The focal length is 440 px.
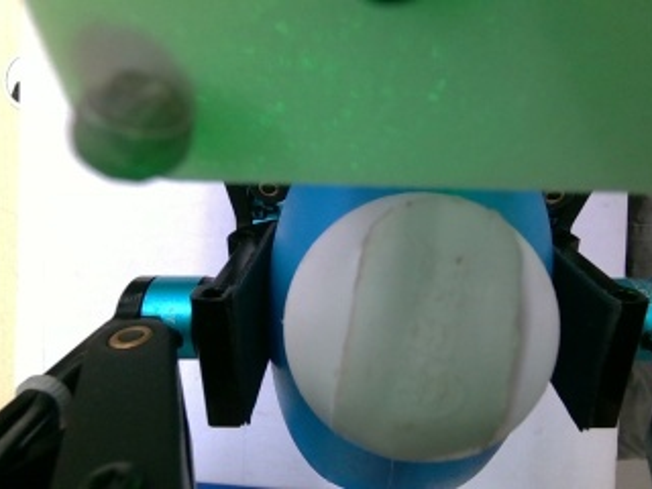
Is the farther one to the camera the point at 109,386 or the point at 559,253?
the point at 559,253

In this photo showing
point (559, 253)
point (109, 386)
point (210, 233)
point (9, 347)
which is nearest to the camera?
point (109, 386)

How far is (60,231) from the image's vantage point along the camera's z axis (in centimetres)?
39.2

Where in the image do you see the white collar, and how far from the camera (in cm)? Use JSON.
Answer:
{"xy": [420, 327], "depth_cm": 6.8}

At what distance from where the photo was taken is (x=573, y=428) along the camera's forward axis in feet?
1.09

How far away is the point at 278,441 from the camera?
0.36 m

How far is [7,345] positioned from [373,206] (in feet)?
1.46

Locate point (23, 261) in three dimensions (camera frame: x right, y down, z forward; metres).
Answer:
(-0.258, 0.015, 0.397)

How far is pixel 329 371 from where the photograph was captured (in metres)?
0.07

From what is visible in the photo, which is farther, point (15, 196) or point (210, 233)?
point (15, 196)

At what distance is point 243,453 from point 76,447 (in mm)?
349

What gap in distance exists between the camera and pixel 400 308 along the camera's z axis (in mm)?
68

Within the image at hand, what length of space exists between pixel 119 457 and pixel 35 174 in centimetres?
41.8

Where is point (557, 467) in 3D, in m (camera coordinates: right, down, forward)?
(0.183, 0.176, 0.334)

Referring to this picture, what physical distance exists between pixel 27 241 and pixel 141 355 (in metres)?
0.40

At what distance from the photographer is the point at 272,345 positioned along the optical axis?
0.10 metres

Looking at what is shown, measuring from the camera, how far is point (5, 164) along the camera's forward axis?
42.2cm

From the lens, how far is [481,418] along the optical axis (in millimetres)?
69
